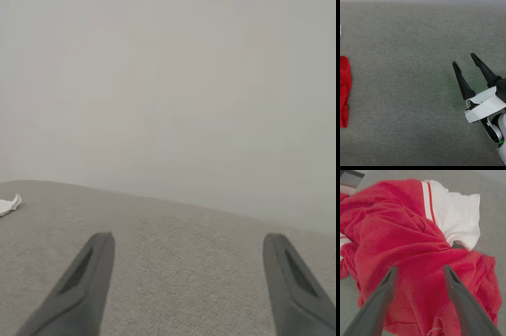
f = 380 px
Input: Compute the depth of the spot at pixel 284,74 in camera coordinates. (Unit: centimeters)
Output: 46.9 cm
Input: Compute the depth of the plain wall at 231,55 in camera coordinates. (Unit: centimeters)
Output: 49.9 cm
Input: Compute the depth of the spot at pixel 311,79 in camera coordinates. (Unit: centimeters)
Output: 45.5 cm
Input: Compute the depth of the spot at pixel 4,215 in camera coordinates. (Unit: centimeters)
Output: 45.3 cm
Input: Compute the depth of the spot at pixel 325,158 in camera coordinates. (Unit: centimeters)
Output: 47.6 cm
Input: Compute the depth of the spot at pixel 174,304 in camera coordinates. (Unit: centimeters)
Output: 26.9 cm
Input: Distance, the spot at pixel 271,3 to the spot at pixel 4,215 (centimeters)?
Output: 40.0 cm
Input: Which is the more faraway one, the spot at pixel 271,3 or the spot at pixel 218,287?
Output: The spot at pixel 271,3
